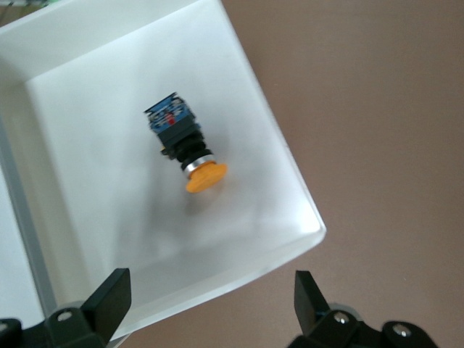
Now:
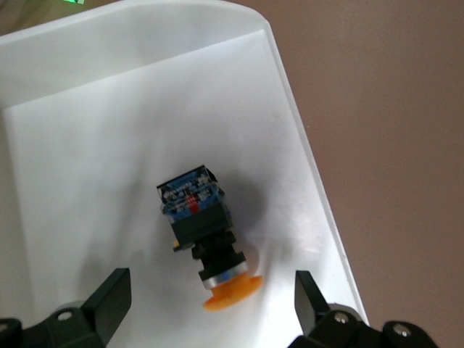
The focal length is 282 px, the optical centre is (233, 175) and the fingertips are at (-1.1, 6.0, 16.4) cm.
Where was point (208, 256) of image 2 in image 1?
[185, 153]
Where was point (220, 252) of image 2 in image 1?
[194, 149]
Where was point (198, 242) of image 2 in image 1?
[177, 144]
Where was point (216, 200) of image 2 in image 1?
[186, 113]
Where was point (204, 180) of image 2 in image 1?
[177, 101]
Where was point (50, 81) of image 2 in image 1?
[58, 52]
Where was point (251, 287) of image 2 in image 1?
[219, 170]
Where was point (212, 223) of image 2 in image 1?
[186, 129]
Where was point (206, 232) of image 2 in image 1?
[182, 136]
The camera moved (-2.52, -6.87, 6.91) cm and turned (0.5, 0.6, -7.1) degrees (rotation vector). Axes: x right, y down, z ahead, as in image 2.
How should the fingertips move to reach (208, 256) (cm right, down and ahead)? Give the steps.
In image 1: (185, 153)
Lens distortion: small
Without the rotation = (185, 153) rotated by (-0.5, -0.6, 7.1) degrees = (185, 149)
Shift in y = 149 - 256 = -107 px
Pixels from centre = 149 - 175 = -26 px
Depth = (focal length * move down - pixels from centre * move ahead) / shift = (282 * (-6.87) - (-26) * 6.91) / (-107) = (-1937.34 - (-179.66)) / (-107) = -1757.68 / (-107) = 16.4 cm
Right of the camera = (x - centre x) * depth / focal length = (208 - 233) * 16.4 / 282 = -1.5 cm
Down from the camera = (y - centre y) * depth / focal length = (256 - 175) * 16.4 / 282 = 4.7 cm
From the fingertips = (right, down, depth) - fingertips = (-1.5, 4.7, 16.4) - (-1.1, 6.0, 16.4) = (-0.4, -1.3, 0.0) cm
Between the fingers? maybe
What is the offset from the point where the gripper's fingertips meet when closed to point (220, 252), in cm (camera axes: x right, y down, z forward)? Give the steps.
In image 1: (194, 149)
Lens distortion: small
Without the rotation = (194, 149) rotated by (-0.5, -0.6, 7.1) degrees = (194, 147)
Shift in y = 147 - 252 = -105 px
Pixels from centre = 147 - 175 = -28 px
Depth = (focal length * move down - pixels from centre * move ahead) / shift = (282 * (-6.87) - (-28) * 6.91) / (-105) = (-1937.34 - (-193.48)) / (-105) = -1743.86 / (-105) = 16.6 cm
Right of the camera = (x - centre x) * depth / focal length = (220 - 233) * 16.6 / 282 = -0.8 cm
Down from the camera = (y - centre y) * depth / focal length = (252 - 175) * 16.6 / 282 = 4.5 cm
From the fingertips = (right, down, depth) - fingertips = (-0.8, 4.5, 16.6) - (-1.1, 6.0, 16.4) = (0.3, -1.5, 0.2) cm
Between the fingers? maybe
